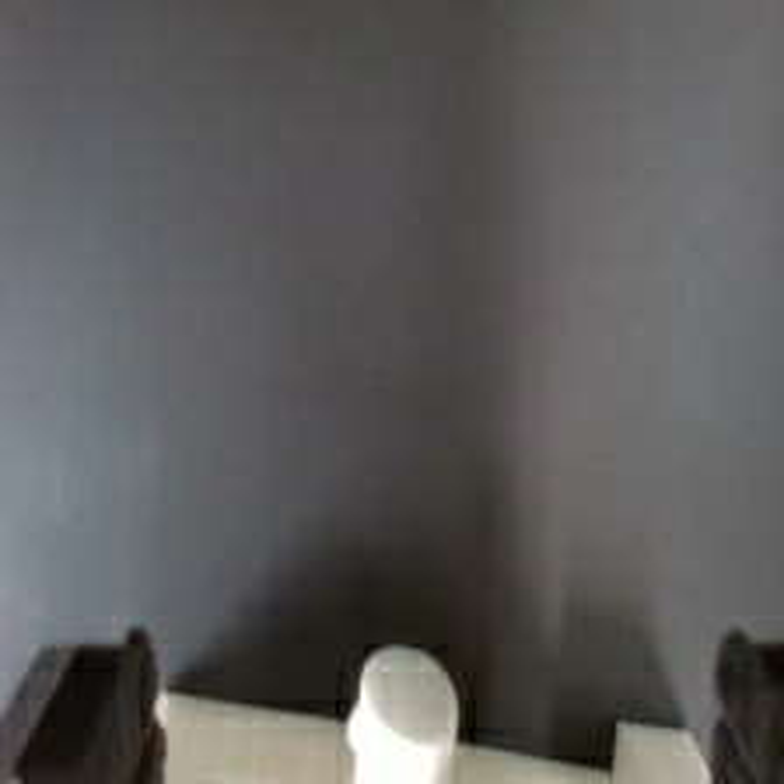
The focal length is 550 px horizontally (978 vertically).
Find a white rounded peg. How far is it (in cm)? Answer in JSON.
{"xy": [404, 712], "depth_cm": 11.2}
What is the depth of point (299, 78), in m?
0.12
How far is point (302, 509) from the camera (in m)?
0.14
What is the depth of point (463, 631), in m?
0.14
